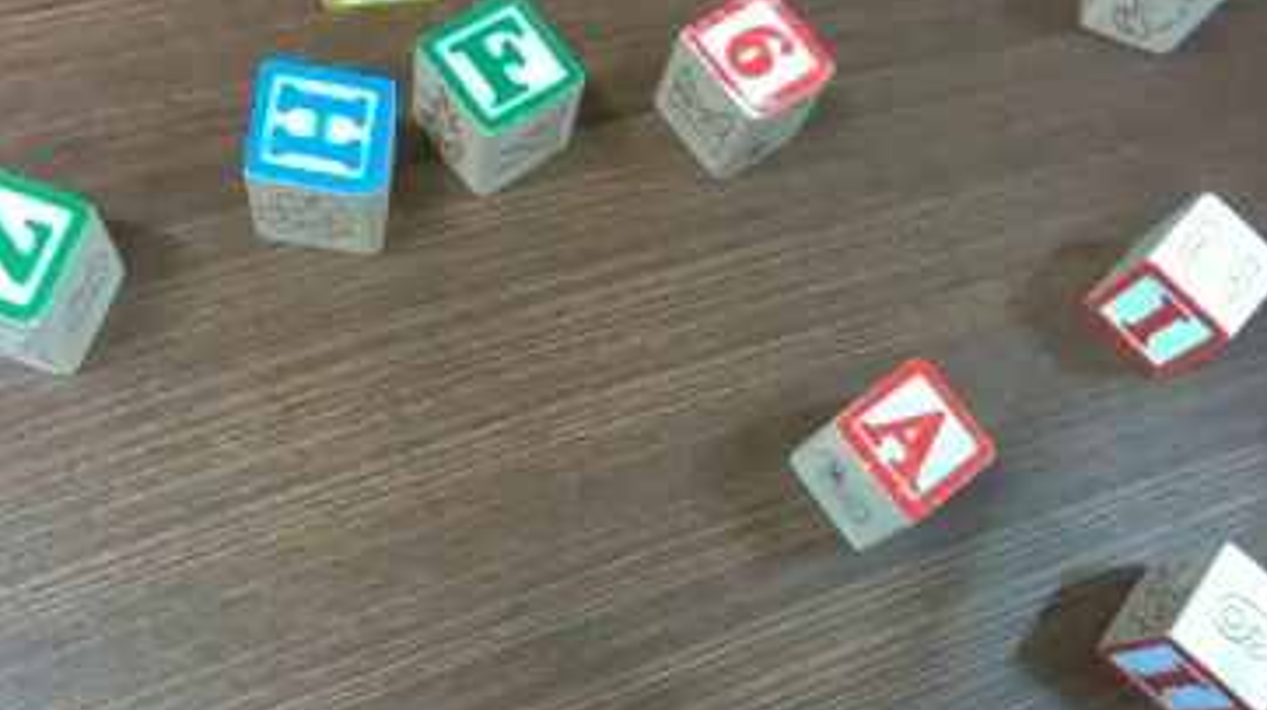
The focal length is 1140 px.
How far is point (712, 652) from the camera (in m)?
0.268
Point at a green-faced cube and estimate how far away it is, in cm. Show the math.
Pixel: (498, 71)
Endpoints: (448, 24), (545, 157)
Apparent size = √((545 - 448)² + (157 - 24)²) = 165 px
Actual size ≈ 3.8 cm
Distance from the camera = focal length × actual size / apparent size = 1140 × 3.8 / 165 = 26.3 cm
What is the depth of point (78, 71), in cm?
27.9
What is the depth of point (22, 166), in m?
0.270
